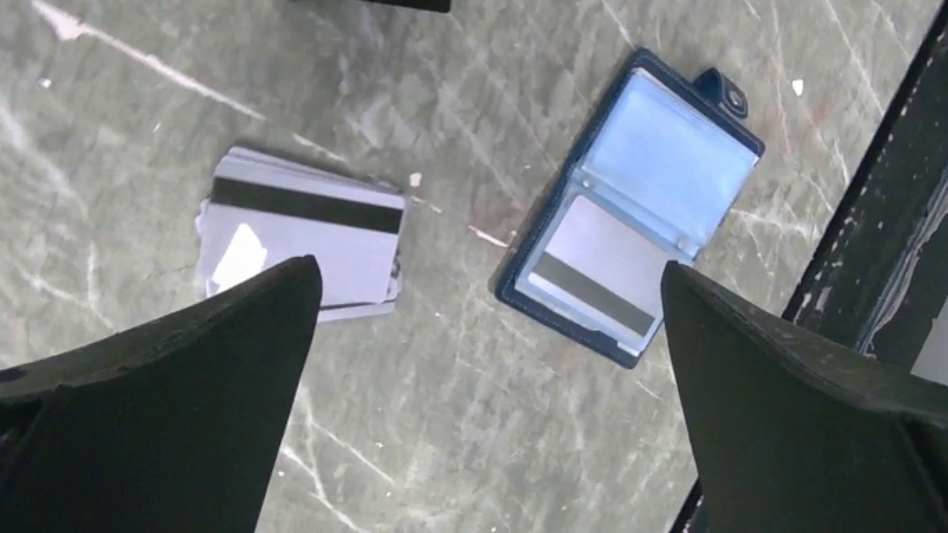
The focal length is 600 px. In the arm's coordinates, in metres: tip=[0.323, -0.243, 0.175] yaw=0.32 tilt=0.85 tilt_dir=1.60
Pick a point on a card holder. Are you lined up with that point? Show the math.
Card holder: at (664, 157)
Spot straight below the gripper: (406, 212)
Offset right in the image: about 0.144 m
Offset up in the image: about 0.027 m
Image right, in the arm's axes = (cos(yaw), sin(yaw)) = (cos(0.32), sin(0.32)) = (0.949, 0.315)
Image up, in the arm's axes = (-sin(yaw), cos(yaw)) = (-0.315, 0.949)
Move = offset right * image right + offset up * image up = 0.144 * (0.949, 0.315) + 0.027 * (-0.315, 0.949) = (0.128, 0.071) m
New position = tip + move = (0.323, -0.243) + (0.128, 0.071) = (0.451, -0.172) m
Distance to move = sqrt(0.128^2 + 0.071^2) = 0.146 m
Lined up (within 0.02 m)? 0.146 >= 0.02, so no
